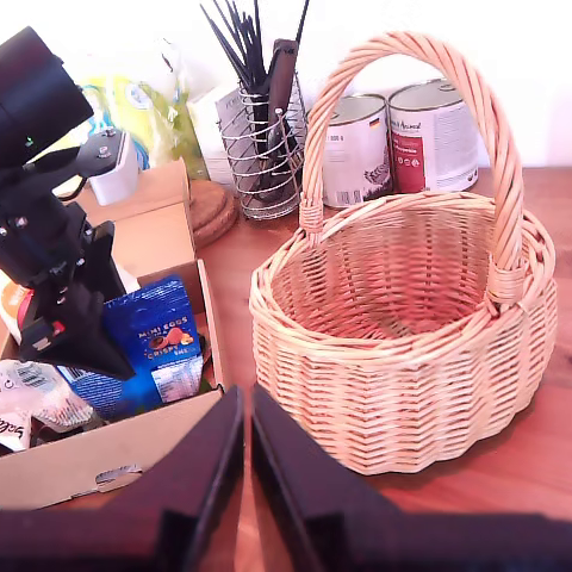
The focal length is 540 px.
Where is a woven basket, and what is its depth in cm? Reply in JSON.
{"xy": [409, 346], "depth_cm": 29.9}
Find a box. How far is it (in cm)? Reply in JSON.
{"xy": [64, 471], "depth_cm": 40.1}
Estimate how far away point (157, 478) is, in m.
0.087
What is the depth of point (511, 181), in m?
0.273
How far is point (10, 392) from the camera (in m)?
0.416
